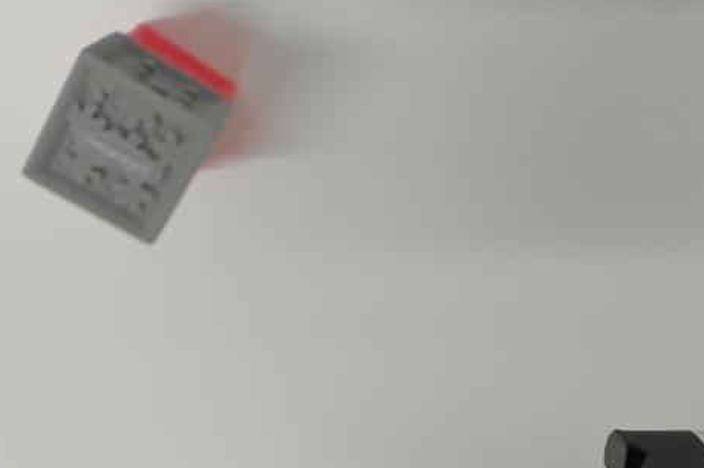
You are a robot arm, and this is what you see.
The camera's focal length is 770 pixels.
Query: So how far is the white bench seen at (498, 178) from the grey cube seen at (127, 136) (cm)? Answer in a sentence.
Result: The distance of the white bench seen at (498, 178) from the grey cube seen at (127, 136) is about 19.8cm.
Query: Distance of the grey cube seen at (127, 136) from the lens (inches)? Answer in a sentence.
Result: Along the camera's viewing axis, the grey cube seen at (127, 136) is 11.3in out.
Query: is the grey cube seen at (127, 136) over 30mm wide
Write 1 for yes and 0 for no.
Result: 1
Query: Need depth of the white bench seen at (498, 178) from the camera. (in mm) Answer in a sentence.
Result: The white bench seen at (498, 178) lies at roughly 398mm from the camera.
